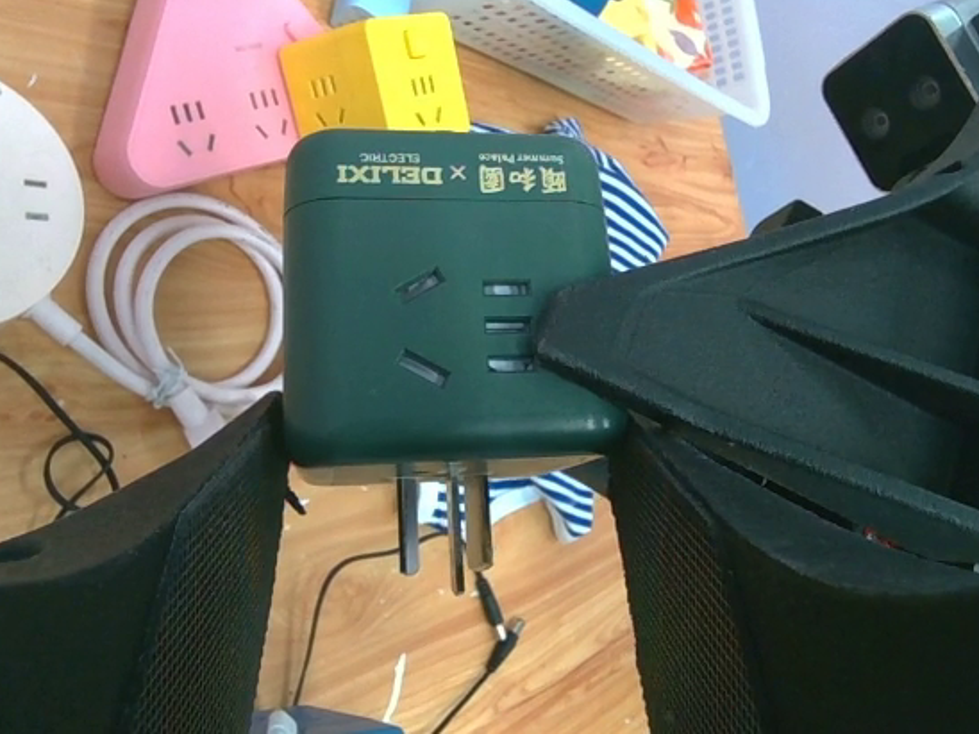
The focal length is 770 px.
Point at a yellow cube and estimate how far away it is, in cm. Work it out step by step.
Pixel: (374, 72)
Endpoints: (286, 84), (457, 71)
Size in pixels = sqrt((457 - 286)**2 + (84 - 71)**2) = 171 px
Real size ~ 8.1 cm
Distance from the camera = focal length * real size / size in pixels = 770 * 8.1 / 171 = 36.5 cm
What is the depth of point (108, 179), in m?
0.32
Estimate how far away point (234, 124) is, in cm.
34.6
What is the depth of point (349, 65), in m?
0.34
